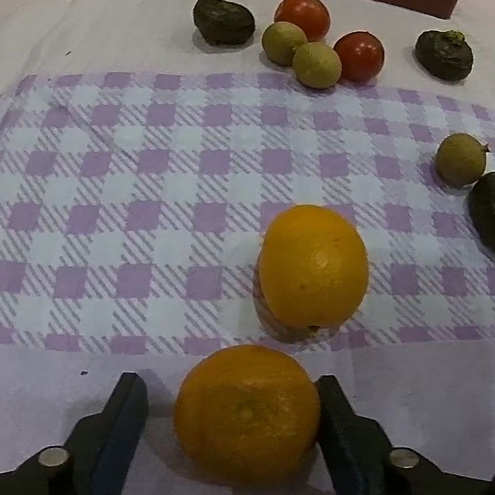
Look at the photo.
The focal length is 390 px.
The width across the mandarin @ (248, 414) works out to 3.9 cm.
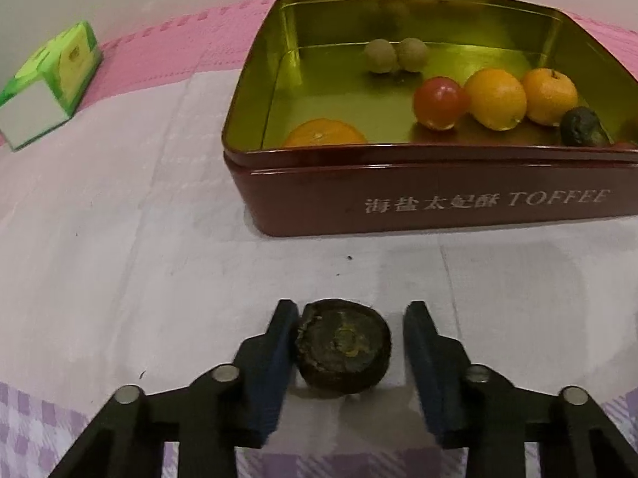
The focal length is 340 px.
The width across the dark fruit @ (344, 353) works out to 3.0 cm.
